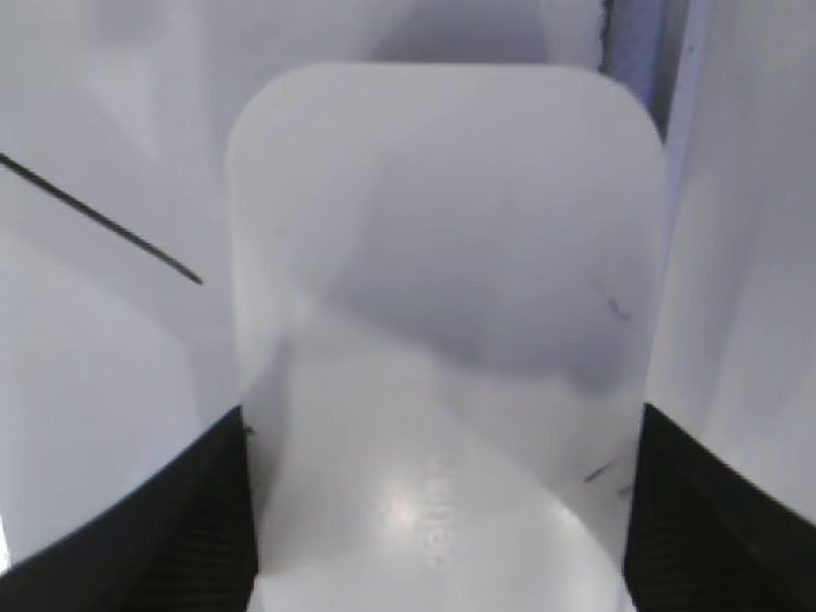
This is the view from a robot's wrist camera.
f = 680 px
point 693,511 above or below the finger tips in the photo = below
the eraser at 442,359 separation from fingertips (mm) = 27
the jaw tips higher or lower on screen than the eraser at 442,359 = lower
